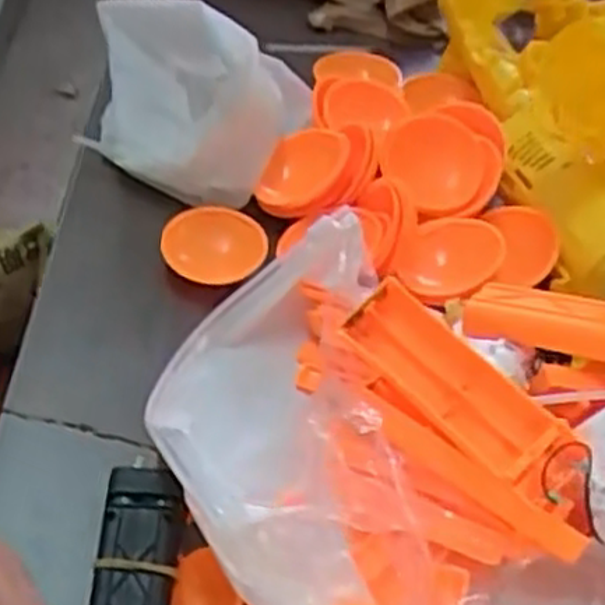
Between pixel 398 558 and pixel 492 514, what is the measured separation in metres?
0.04

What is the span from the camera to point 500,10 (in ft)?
2.22

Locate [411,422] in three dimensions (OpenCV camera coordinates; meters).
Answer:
(0.045, 0.050, 0.393)

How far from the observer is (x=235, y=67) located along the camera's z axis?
533mm

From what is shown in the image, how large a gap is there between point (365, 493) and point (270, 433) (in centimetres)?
6.6

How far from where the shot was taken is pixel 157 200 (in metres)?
0.54

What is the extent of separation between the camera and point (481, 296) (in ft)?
1.49

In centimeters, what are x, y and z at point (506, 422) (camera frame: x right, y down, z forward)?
(8.1, 4.8, 38.0)

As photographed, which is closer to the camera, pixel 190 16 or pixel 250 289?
pixel 250 289

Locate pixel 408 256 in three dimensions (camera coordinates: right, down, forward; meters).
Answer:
(0.055, -0.024, 0.501)

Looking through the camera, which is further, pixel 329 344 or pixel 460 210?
pixel 460 210

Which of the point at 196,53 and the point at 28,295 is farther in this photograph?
the point at 28,295

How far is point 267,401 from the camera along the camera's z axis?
1.456ft

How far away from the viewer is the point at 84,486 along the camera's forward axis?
0.40m

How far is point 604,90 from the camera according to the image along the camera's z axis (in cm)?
54.5

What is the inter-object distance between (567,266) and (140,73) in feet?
0.87

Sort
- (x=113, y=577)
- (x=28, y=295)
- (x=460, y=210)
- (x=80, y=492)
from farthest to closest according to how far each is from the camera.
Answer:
1. (x=28, y=295)
2. (x=460, y=210)
3. (x=80, y=492)
4. (x=113, y=577)

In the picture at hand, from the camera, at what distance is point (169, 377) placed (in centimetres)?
42.2

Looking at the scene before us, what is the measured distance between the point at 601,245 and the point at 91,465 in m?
0.27

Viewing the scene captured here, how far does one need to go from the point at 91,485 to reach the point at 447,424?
0.15 metres

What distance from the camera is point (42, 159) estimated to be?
1647mm

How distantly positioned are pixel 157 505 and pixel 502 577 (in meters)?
0.14

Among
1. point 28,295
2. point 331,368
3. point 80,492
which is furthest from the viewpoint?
point 28,295
